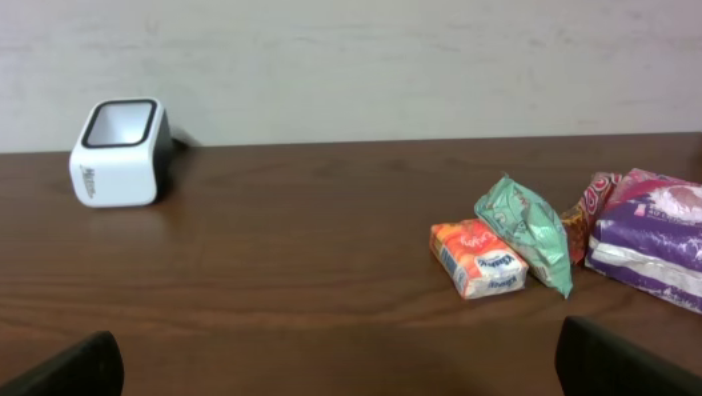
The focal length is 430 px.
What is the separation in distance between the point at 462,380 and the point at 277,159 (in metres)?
0.378

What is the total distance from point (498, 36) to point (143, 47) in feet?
1.456

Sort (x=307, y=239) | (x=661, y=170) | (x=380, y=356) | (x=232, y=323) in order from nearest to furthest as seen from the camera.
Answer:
(x=380, y=356) < (x=232, y=323) < (x=307, y=239) < (x=661, y=170)

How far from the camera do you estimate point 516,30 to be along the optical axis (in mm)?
552

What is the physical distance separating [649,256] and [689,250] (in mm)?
25

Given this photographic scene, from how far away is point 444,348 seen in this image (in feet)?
1.005

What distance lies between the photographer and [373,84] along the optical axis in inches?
22.53

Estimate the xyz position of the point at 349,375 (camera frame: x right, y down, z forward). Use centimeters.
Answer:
(-0.1, 11.8, 28.6)

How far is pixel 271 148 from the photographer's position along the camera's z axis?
23.81 inches

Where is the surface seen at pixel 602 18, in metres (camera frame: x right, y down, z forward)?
(0.313, -0.224, 0.555)

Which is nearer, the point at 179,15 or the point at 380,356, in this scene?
the point at 380,356

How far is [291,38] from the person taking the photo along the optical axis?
1.750ft

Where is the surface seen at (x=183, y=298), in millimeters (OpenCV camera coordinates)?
(-138, 82, 346)

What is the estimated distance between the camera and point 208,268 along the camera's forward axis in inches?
14.89

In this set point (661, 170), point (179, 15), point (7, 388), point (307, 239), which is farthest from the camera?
point (661, 170)

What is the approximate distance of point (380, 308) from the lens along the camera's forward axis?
339 mm

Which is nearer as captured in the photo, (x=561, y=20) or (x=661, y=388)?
(x=661, y=388)

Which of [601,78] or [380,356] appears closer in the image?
[380,356]

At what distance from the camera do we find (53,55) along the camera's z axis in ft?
1.704

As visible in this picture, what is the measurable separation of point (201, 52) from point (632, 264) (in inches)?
19.93

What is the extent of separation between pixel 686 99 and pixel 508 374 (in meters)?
0.551

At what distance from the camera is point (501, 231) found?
0.376 meters

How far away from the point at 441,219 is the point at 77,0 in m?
0.487
